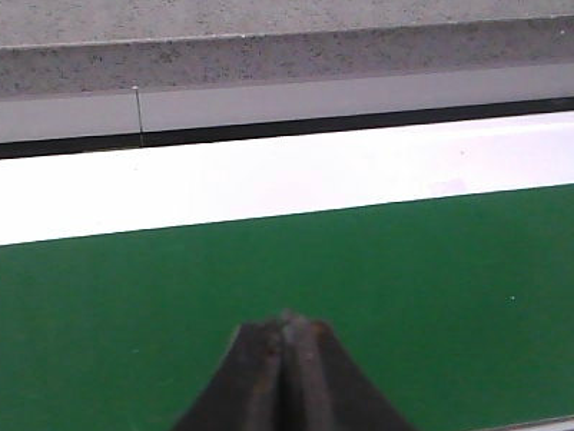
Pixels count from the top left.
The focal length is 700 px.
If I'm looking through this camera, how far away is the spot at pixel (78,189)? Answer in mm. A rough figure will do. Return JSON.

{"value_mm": 517}

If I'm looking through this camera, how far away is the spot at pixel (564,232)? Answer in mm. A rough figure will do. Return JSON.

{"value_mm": 402}

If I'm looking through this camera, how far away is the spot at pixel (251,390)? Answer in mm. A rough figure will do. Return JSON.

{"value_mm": 93}

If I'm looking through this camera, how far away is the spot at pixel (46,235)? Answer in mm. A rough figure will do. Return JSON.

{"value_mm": 481}

